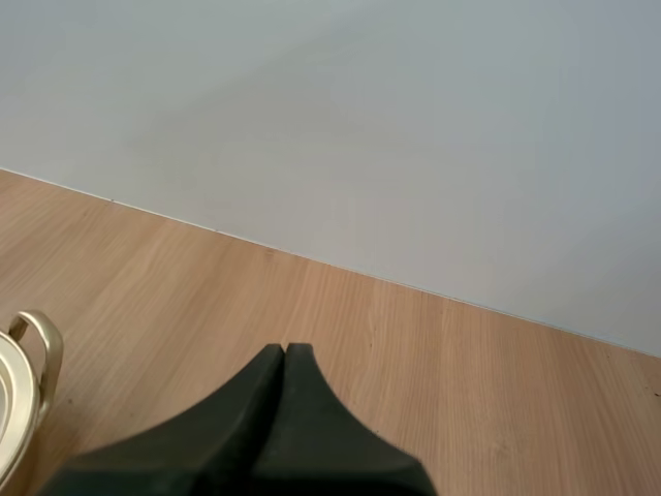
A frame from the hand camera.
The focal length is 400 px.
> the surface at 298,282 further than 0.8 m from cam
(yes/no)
No
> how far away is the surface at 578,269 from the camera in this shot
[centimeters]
41.2 cm from the camera.
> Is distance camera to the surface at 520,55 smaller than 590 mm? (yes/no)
Yes
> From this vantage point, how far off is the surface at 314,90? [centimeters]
Its depth is about 34.8 cm.
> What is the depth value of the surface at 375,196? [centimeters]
The surface at 375,196 sits about 40.7 cm away.
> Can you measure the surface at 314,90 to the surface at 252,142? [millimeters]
I get 86 mm.
